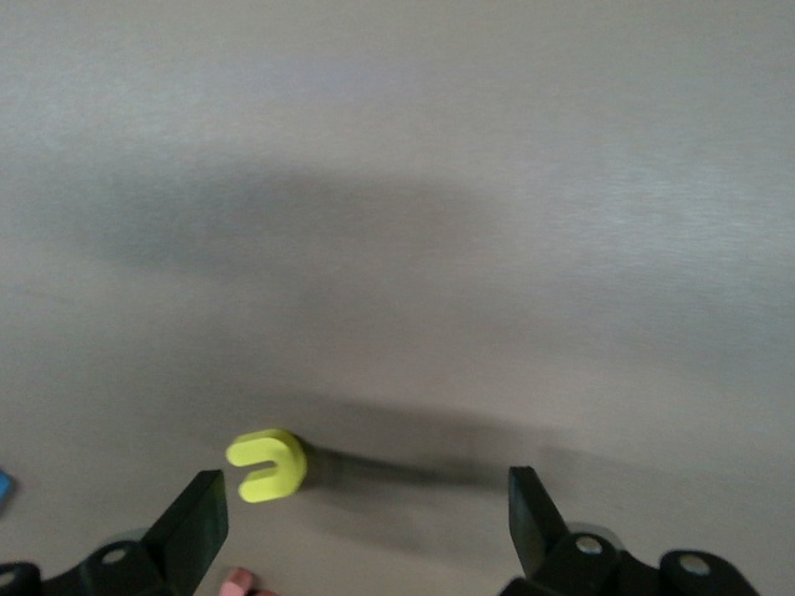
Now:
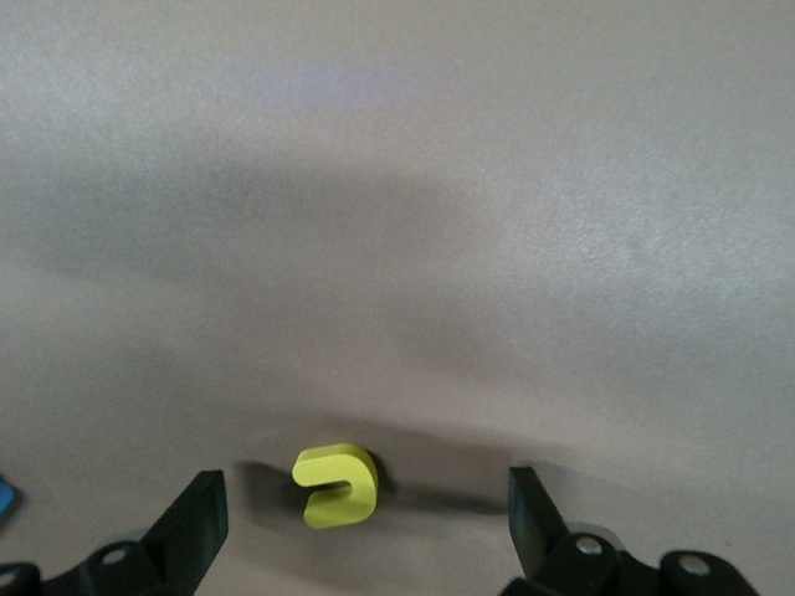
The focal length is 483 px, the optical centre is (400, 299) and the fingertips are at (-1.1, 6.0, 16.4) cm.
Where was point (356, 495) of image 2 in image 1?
[280, 473]
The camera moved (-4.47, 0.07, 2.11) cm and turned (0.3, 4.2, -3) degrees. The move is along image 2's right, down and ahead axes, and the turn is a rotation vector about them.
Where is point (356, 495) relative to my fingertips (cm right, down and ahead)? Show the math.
Same point in image 1: (280, 473)
Lens distortion: small
With the camera's turn undone = (280, 473) rotated by (-0.3, -4.2, 3) degrees = (232, 472)
Shift in x = 232 - 356 = -124 px
Pixels from centre = 232 - 400 = -168 px
Depth = (focal length * move right - pixels from centre * move ahead) / shift = (483 * (-4.47) - (-168) * 2.11) / (-124) = (-2159.01 - (-354.48)) / (-124) = -1804.53 / (-124) = 14.6 cm
Right of the camera = (x - centre x) * depth / focal length = (356 - 400) * 14.6 / 483 = -1.3 cm
Down from the camera = (y - centre y) * depth / focal length = (495 - 299) * 14.6 / 483 = 5.9 cm
From the fingertips = (right, down, depth) - fingertips = (-1.3, 5.9, 14.6) - (-1.1, 6.0, 16.4) = (-0.2, -0.1, -1.8) cm
Is that point where the fingertips would close? yes
